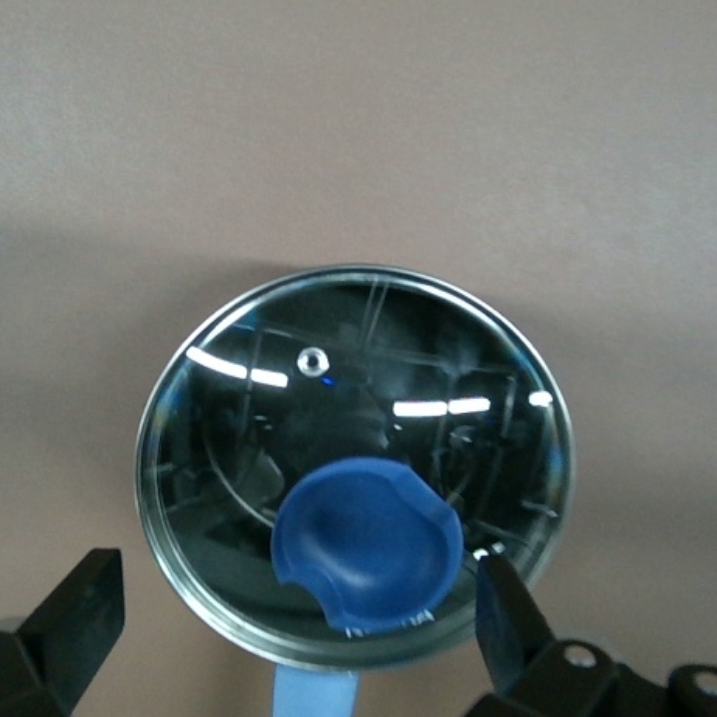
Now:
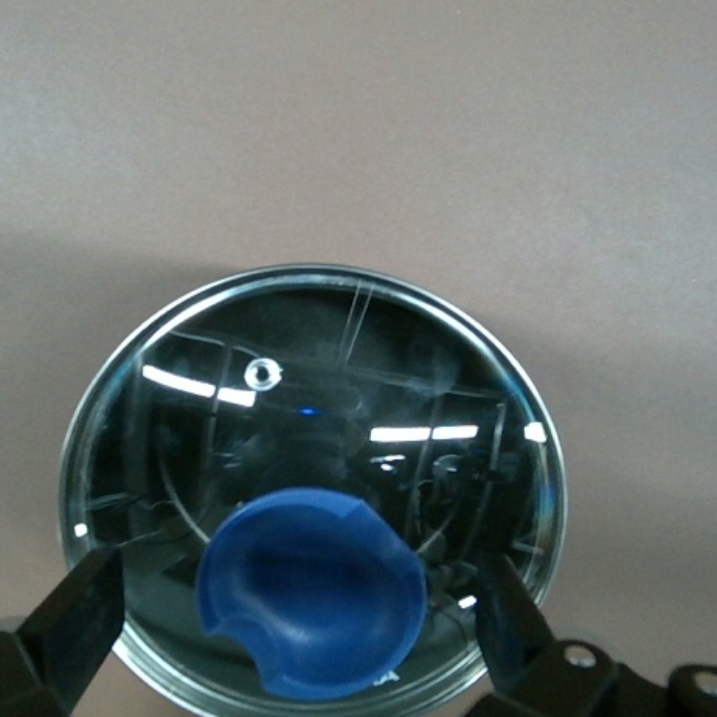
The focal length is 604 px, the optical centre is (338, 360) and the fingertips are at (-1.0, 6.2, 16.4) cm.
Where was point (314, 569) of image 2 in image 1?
[367, 524]
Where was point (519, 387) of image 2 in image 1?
[530, 363]
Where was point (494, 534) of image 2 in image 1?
[506, 493]
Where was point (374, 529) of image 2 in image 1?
[419, 490]
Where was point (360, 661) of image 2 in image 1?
[408, 599]
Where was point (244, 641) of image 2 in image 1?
[310, 587]
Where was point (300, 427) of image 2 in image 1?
[346, 406]
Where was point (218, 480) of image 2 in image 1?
[260, 450]
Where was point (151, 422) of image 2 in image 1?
[215, 406]
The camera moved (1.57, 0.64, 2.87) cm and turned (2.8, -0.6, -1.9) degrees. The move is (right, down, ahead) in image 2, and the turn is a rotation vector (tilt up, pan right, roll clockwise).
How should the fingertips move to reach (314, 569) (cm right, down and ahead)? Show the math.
In image 1: (367, 524)
Lens distortion: small
Without the rotation = (367, 524) rotated by (-2.8, 0.6, 1.9) degrees = (368, 557)
Parallax in x = 368 - 314 = 54 px
Pixels from centre = 368 - 338 = 30 px
Depth = (focal length · move right - pixels from centre · move ahead) / parallax = (604 · 1.57 - 30 · 2.87) / 54 = (948.28 - 86.1) / 54 = 862.18 / 54 = 16.0 cm
Right of the camera = (x - centre x) · depth / focal length = (314 - 338) · 16.0 / 604 = -0.6 cm
Down from the camera = (y - centre y) · depth / focal length = (569 - 360) · 16.0 / 604 = 5.5 cm
Offset = (right, down, depth) - fingertips = (-0.6, 5.5, 16.0) - (-1.0, 6.2, 16.4) = (0.4, -0.7, -0.4) cm
Would closing now pinch that exact spot? yes
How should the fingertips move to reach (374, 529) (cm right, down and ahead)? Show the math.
In image 1: (419, 490)
Lens distortion: small
Without the rotation = (419, 490) rotated by (-2.8, 0.6, 1.9) degrees = (422, 524)
Parallax in x = 422 - 374 = 48 px
Pixels from centre = 422 - 338 = 84 px
Depth = (focal length · move right - pixels from centre · move ahead) / parallax = (604 · 1.57 - 84 · 2.87) / 48 = (948.28 - 241.08) / 48 = 707.2 / 48 = 14.7 cm
Right of the camera = (x - centre x) · depth / focal length = (374 - 338) · 14.7 / 604 = 0.9 cm
Down from the camera = (y - centre y) · depth / focal length = (529 - 360) · 14.7 / 604 = 4.1 cm
Offset = (right, down, depth) - fingertips = (0.9, 4.1, 14.7) - (-1.0, 6.2, 16.4) = (1.9, -2.1, -1.7) cm
Would closing now pinch that exact spot? no
